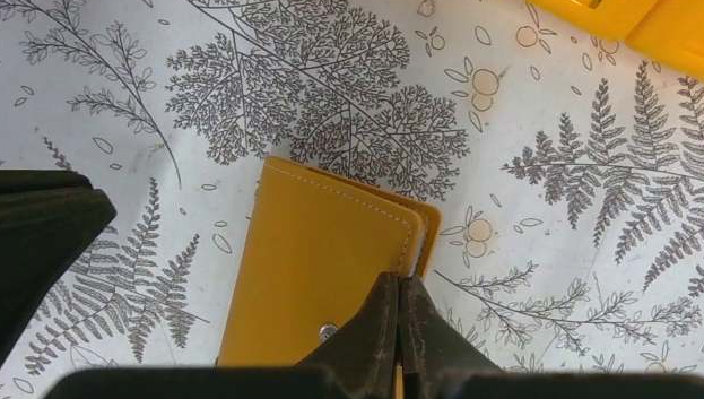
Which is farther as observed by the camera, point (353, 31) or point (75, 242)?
point (353, 31)

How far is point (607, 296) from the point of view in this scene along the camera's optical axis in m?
0.199

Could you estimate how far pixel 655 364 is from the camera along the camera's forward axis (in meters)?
0.201

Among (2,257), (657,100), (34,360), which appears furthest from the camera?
(34,360)

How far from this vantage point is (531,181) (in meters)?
0.196

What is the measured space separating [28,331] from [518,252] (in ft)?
0.678

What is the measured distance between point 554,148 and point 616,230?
4.5cm

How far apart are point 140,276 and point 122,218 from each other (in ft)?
0.080

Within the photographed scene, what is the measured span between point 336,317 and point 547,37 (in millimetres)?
135

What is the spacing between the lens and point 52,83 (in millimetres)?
202

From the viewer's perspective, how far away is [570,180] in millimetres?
195

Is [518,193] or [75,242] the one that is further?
[518,193]

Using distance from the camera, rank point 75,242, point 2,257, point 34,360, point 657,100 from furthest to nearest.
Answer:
1. point 34,360
2. point 657,100
3. point 75,242
4. point 2,257

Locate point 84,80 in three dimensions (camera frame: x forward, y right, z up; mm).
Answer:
(201, -102, 45)

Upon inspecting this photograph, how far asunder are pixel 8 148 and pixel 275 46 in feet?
0.367

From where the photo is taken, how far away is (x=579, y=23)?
16.1 centimetres

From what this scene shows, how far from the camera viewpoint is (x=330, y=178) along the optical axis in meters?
0.180

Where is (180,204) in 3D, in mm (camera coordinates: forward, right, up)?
(204, -68, -2)

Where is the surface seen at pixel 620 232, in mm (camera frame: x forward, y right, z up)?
(196, 114, -14)

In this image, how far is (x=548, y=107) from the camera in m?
0.192

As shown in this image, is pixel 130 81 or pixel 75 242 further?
pixel 130 81

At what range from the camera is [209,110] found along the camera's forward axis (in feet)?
0.656

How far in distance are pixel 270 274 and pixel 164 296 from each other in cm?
5.9
